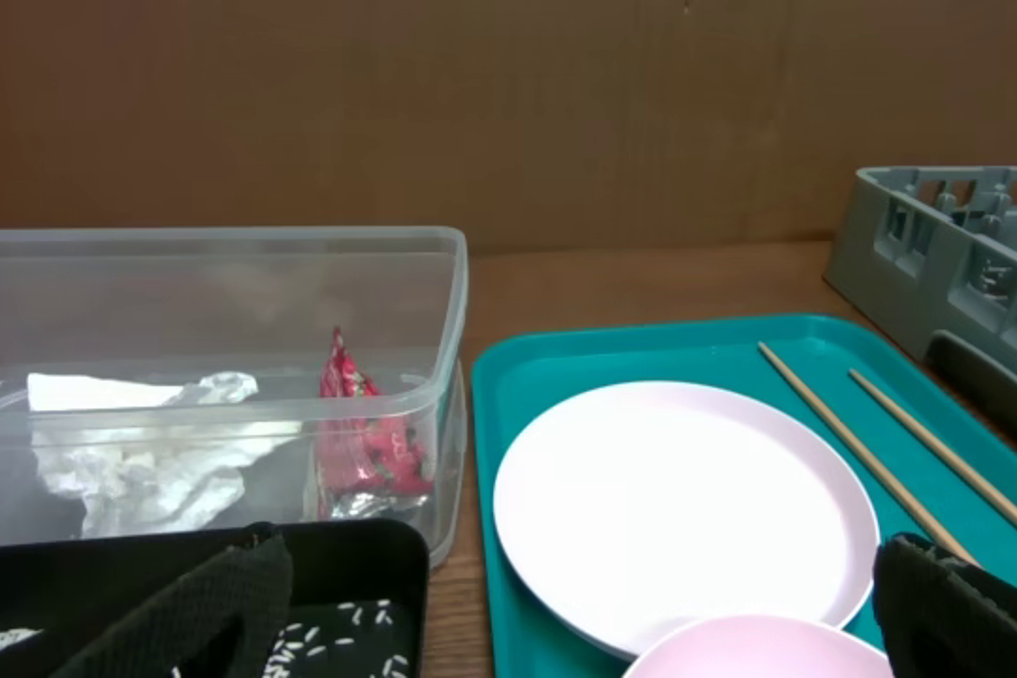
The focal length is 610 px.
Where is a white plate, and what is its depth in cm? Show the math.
Location: (686, 515)
Edge pixels: (499, 539), (861, 486)
Apparent size = √((861 − 499)² + (539 − 486)²) = 366 px
Physical size ≈ 18.3 cm
Depth = focal length × physical size / apparent size = 610 × 18.3 / 366 = 30.5 cm
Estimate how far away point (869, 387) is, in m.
0.418
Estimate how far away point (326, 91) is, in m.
0.509
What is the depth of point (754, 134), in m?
0.589
